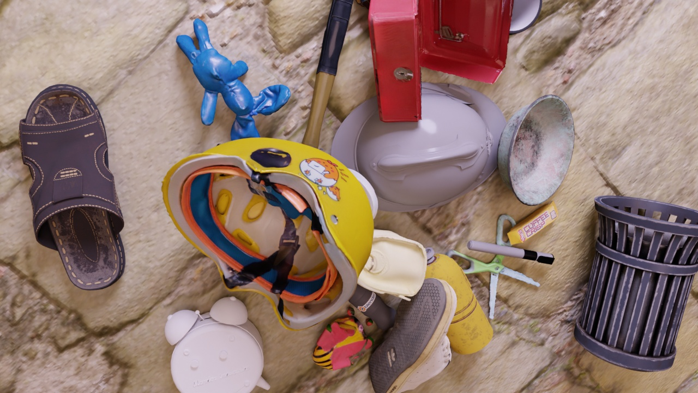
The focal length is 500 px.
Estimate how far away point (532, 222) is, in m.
0.76
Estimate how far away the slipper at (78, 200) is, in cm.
62.8
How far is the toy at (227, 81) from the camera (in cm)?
64.1
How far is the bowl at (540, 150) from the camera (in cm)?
72.0
